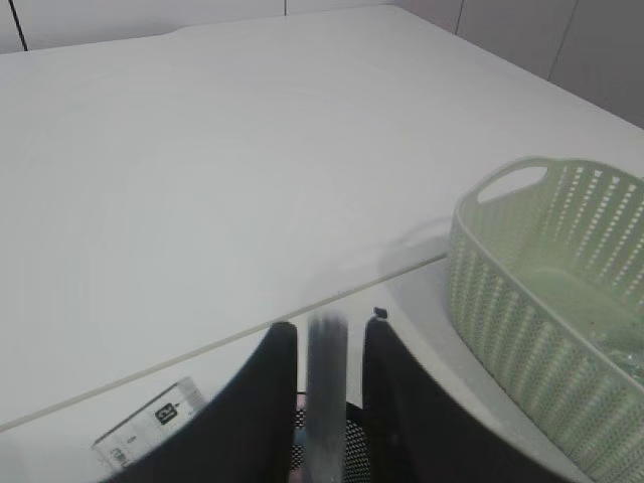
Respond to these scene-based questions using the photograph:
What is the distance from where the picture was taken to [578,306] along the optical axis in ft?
1.223

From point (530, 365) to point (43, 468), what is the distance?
0.873 ft

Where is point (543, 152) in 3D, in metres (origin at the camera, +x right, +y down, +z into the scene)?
(0.243, -0.080, 0.548)

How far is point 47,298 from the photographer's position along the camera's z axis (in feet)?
1.151

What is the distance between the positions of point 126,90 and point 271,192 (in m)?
0.269

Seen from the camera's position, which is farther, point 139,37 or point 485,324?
point 139,37

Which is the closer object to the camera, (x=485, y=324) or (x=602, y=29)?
(x=485, y=324)

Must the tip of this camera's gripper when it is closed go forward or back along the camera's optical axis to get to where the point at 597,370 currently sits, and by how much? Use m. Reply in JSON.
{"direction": "forward", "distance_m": 0.110}

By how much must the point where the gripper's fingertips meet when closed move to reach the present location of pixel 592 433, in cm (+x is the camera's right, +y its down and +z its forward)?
(13.3, 7.3, 13.0)

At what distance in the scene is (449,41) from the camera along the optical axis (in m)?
0.796

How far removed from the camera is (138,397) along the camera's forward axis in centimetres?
29.7

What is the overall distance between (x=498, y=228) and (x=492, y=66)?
1.489 feet

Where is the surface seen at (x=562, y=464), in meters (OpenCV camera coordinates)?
(0.135, 0.135, 0.281)

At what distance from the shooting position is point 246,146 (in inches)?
20.52

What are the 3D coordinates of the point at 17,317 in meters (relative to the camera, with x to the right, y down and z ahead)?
(-0.205, 0.062, 0.336)

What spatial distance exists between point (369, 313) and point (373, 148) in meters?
0.230

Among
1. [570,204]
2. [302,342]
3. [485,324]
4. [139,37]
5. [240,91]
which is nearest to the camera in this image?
[485,324]

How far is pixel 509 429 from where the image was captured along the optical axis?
0.296 metres

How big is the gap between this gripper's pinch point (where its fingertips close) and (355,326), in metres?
0.231

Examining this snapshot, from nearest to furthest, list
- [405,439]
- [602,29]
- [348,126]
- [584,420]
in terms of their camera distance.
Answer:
[405,439], [584,420], [348,126], [602,29]

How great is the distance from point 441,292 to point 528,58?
104.1 cm

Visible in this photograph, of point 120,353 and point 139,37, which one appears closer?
point 120,353

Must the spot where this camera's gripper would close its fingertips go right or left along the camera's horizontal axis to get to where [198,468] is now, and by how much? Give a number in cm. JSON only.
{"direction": "left", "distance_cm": 1.8}

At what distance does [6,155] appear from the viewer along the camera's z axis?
18.95 inches

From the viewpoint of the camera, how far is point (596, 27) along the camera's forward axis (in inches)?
45.23

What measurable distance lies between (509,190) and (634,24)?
33.89 inches

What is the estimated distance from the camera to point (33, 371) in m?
0.306
